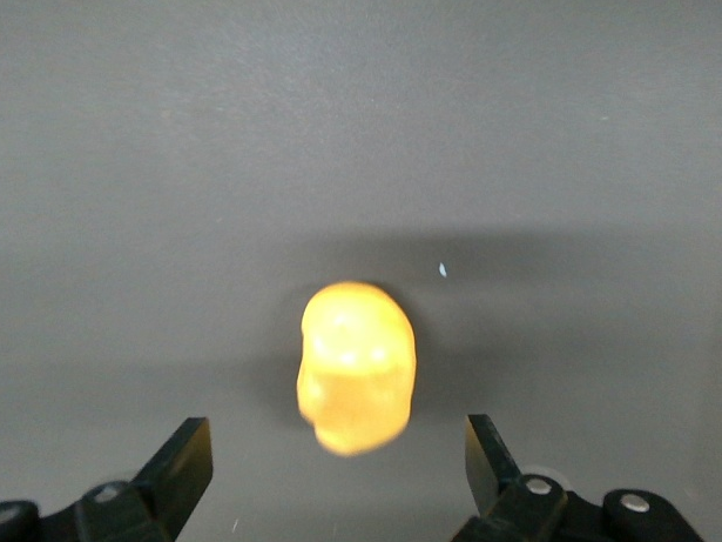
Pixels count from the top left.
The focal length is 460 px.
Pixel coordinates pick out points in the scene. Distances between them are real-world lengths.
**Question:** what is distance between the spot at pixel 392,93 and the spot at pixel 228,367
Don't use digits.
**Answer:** nineteen centimetres

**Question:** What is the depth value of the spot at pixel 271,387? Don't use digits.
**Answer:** twenty-eight centimetres

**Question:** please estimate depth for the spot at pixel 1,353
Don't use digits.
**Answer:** twenty-eight centimetres

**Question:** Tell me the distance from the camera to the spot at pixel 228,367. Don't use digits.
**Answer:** twenty-eight centimetres

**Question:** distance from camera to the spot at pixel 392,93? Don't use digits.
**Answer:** twenty-four centimetres

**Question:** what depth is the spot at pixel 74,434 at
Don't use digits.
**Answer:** twenty-nine centimetres

